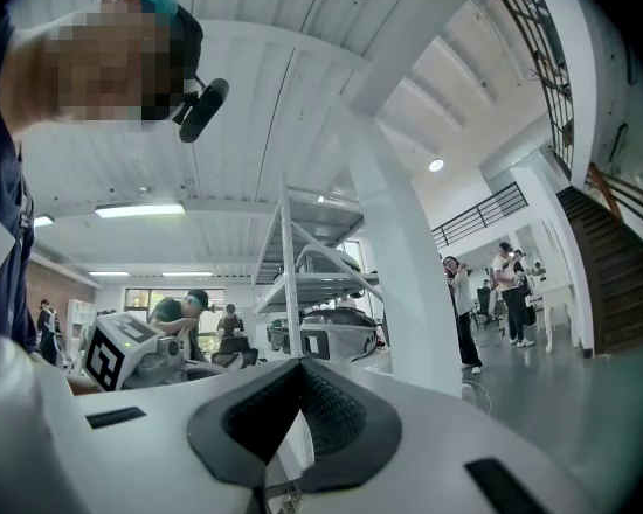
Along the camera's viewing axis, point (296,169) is 183cm out.
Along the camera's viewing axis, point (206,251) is 315cm out.
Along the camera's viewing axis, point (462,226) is 476cm out.
